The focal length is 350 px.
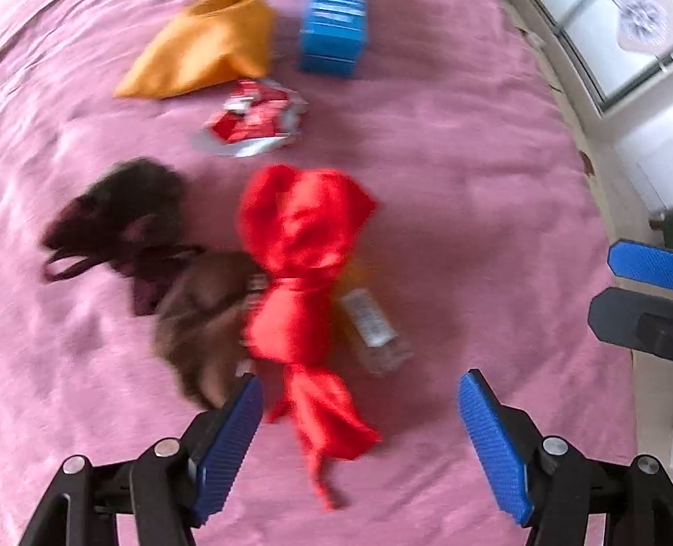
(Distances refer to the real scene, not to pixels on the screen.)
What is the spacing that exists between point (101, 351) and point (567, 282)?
0.359 metres

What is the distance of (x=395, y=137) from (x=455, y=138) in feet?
0.184

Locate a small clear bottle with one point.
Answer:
[374,331]

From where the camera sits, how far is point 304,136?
238mm

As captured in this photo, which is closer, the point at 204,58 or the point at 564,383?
the point at 204,58

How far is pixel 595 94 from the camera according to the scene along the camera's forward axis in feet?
3.352

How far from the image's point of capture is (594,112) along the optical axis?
3.401 ft

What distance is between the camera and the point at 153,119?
0.732 feet

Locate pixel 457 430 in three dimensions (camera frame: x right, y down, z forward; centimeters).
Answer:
(7.8, 10.2, 20.1)

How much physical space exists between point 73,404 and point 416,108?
13.31 inches

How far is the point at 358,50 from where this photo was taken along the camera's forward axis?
22.8 centimetres

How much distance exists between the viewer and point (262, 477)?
175mm

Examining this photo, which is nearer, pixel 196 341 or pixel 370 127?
pixel 196 341

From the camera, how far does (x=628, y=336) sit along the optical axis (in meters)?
0.078

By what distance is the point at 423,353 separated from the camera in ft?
0.697

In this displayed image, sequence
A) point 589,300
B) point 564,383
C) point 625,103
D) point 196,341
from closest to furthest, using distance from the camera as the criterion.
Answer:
1. point 196,341
2. point 564,383
3. point 589,300
4. point 625,103

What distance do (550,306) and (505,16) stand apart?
43.5 centimetres

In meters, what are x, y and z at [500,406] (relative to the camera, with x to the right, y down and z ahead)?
(0.046, 0.038, 0.087)
